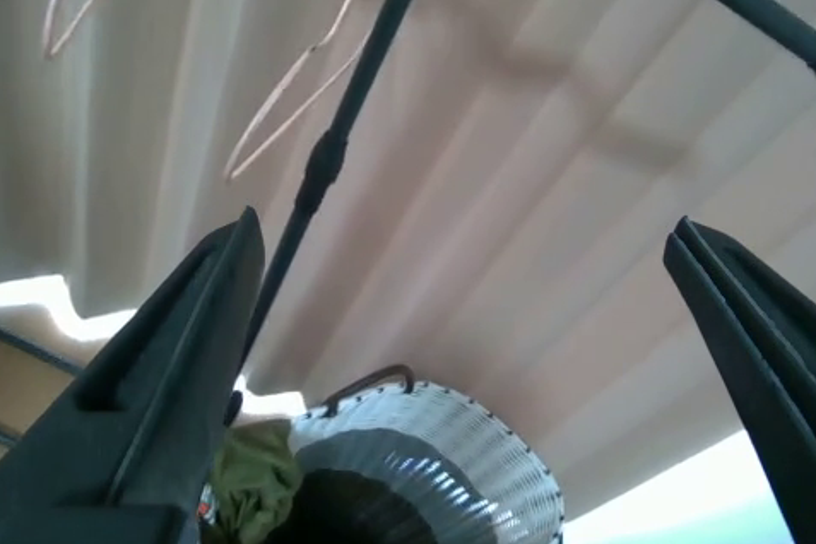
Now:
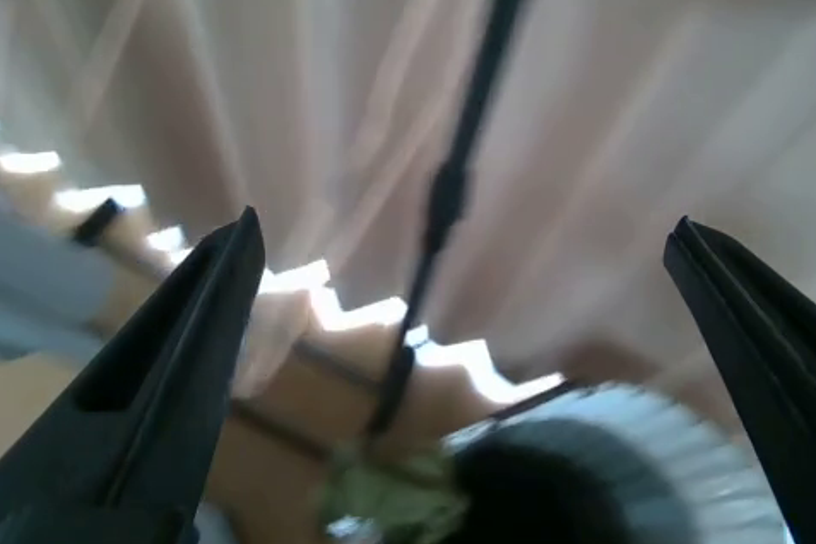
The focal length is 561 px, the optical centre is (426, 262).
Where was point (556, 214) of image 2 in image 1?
[378, 239]
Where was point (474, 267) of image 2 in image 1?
[302, 298]
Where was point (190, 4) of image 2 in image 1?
[77, 12]
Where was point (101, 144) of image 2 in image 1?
out of view
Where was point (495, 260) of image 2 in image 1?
[321, 289]
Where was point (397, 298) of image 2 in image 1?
hidden
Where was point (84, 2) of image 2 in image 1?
out of view
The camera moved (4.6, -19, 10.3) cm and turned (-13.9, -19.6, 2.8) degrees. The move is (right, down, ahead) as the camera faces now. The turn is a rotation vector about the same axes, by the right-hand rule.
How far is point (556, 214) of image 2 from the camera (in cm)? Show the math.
Match in image 1: (378, 239)
Lens distortion: small
With the camera's turn undone = (378, 239) rotated by (13.9, 19.6, -2.8) degrees = (572, 92)
Disparity in y = 92 − 214 = -122 px
Pixels from centre = 92 − 262 = -170 px
Depth = (focal length × move down − pixels from centre × move ahead) / disparity = (561 × (-19) − (-170) × 10.3) / (-122) = (-10659 − (-1751)) / (-122) = -8908 / (-122) = 73.0 cm
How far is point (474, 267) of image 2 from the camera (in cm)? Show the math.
Match in image 1: (302, 298)
Lens distortion: small
With the camera's turn undone = (302, 298) rotated by (13.9, 19.6, -2.8) degrees = (495, 161)
Disparity in y = 161 − 267 = -106 px
Pixels from centre = 161 − 262 = -101 px
Depth = (focal length × move down − pixels from centre × move ahead) / disparity = (561 × (-19) − (-101) × 10.3) / (-106) = (-10659 − (-1040.3)) / (-106) = -9618.7 / (-106) = 90.7 cm
